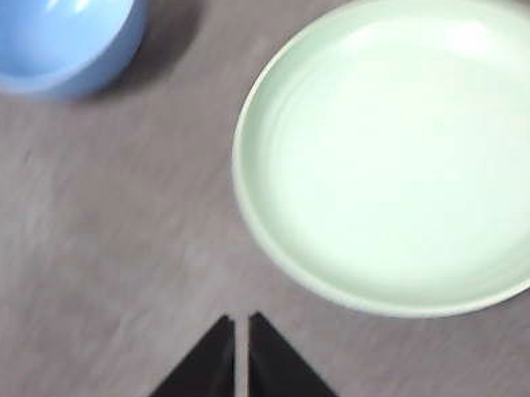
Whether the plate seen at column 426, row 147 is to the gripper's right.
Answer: yes
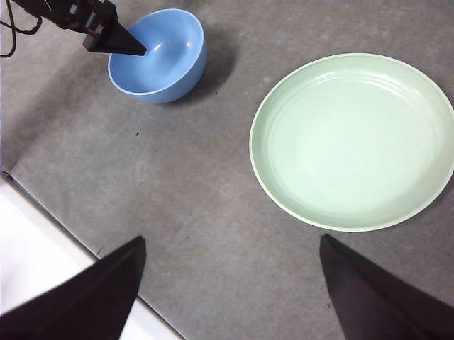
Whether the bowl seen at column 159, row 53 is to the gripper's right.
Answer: no
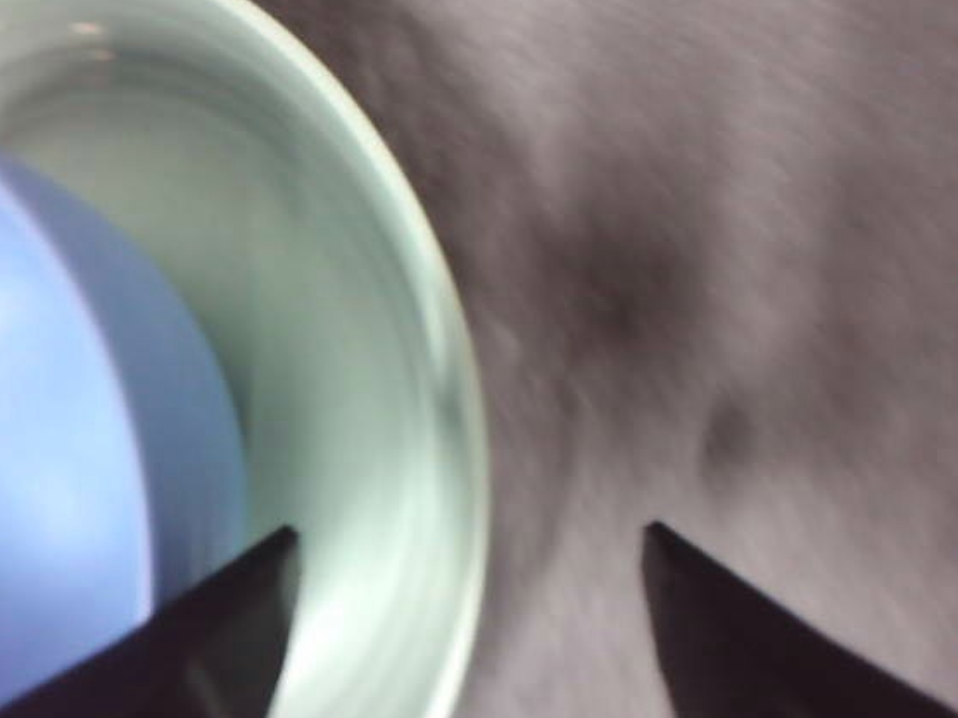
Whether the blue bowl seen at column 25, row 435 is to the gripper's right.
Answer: no
